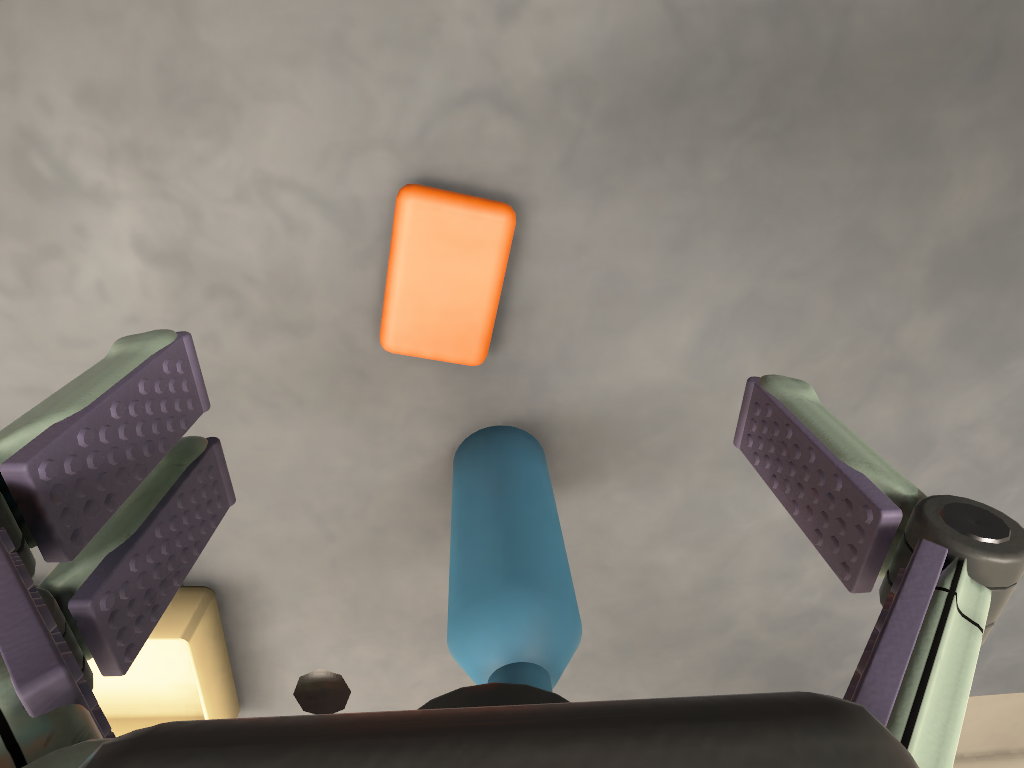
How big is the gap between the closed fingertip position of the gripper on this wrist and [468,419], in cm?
21.9

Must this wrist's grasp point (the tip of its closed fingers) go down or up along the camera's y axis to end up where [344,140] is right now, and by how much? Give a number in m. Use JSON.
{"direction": "up", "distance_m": 0.124}

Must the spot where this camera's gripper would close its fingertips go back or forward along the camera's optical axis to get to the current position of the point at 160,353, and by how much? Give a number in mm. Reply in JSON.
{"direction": "back", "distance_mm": 24}

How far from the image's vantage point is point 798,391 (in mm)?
122

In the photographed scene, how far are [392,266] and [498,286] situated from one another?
0.179 ft

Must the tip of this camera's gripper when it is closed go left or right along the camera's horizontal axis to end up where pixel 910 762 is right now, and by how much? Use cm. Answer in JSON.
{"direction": "right", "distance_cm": 2.1}

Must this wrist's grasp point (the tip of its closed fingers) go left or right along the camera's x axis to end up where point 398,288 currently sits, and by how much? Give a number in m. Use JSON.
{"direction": "left", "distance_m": 0.051}

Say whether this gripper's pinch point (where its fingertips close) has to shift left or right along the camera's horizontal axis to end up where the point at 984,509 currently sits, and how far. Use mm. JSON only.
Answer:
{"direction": "right", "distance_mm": 79}

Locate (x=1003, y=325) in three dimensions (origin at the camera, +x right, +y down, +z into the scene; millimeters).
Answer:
(298, -36, 347)

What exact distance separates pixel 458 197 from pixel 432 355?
3.30 inches

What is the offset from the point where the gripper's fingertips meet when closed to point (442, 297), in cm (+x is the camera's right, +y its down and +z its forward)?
(-2.9, -5.2, 16.2)

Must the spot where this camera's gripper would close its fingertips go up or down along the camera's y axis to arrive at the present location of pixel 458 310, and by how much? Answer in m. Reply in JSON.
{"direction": "up", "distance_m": 0.046}

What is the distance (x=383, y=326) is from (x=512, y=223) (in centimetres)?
8.7

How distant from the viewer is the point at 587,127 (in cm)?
27.9

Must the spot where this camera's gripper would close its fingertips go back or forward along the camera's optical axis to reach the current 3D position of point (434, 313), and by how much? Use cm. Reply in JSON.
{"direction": "forward", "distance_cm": 16.6}

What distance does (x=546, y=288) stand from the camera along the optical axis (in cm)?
31.5

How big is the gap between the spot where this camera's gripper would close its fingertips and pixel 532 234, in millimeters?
190

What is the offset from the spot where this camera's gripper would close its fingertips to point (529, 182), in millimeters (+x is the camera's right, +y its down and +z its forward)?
(15, -109, 157)

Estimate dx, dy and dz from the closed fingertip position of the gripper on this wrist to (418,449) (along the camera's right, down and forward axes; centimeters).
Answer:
(-5.2, 3.4, 22.5)

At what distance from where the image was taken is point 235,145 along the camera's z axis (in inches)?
10.70
